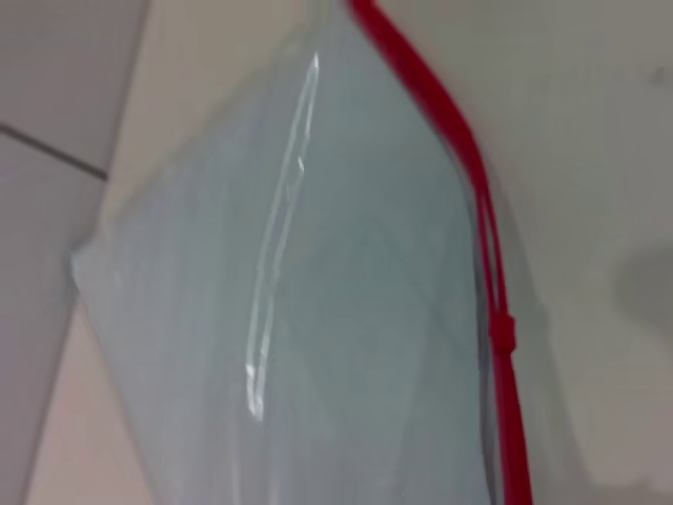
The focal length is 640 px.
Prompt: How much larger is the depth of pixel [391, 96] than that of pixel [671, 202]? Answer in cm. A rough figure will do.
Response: 7cm.

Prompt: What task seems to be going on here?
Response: It may be handling or opening and closing a plastic pouch, but the photo doesn't make the task certain.

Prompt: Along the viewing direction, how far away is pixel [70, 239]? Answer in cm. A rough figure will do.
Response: 37cm.

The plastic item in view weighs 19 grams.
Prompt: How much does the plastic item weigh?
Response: The plastic item weighs 19 grams.

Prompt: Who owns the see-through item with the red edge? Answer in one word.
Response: Unknown

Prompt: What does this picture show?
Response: A slightly blurry close-up shows a translucent plastic pouch or sleeve with a red strip along one edge, lying on a pale surface with grey panels or tiles at the left.

